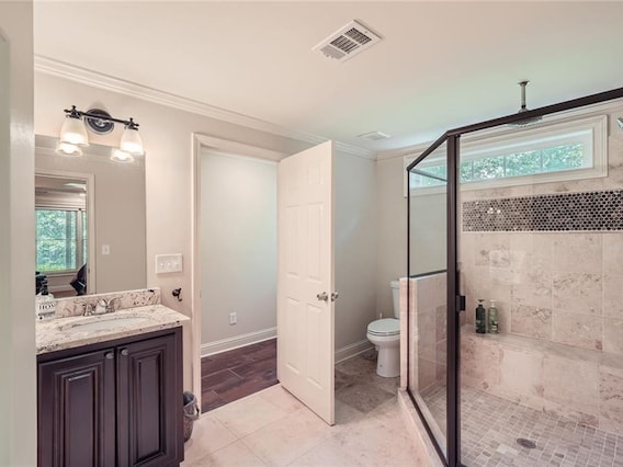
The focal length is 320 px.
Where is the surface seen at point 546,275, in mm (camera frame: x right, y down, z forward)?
(1960, 351, 2583)

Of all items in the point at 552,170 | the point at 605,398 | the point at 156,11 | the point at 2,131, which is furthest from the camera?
the point at 552,170

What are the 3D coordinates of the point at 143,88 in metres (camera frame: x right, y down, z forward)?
(-1.13, -0.98, 2.21)

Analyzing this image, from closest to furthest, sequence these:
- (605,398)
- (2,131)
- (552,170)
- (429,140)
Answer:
(2,131), (605,398), (552,170), (429,140)

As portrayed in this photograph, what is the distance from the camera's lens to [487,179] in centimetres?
289

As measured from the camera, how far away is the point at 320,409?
2419mm

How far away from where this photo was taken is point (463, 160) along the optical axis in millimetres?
2294

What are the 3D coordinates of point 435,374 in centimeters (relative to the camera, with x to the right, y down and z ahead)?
(91, 102, 229)

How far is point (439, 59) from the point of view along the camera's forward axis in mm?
1815

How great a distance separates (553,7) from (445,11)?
18.4 inches

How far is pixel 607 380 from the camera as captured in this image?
2079 millimetres

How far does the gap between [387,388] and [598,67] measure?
2.79m

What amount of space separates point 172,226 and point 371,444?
204cm

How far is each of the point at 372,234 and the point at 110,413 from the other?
116 inches

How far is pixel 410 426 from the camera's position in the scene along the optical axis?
7.18 ft

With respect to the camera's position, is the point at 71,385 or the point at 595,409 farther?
the point at 595,409

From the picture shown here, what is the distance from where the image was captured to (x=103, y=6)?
1.46m

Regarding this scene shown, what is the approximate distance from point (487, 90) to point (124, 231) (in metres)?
2.66

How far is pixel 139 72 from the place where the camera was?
2034mm

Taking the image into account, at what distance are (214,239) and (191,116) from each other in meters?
1.61

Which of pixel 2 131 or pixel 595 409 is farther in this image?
pixel 595 409

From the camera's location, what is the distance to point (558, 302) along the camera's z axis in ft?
8.25

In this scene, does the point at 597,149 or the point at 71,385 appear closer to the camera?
the point at 71,385
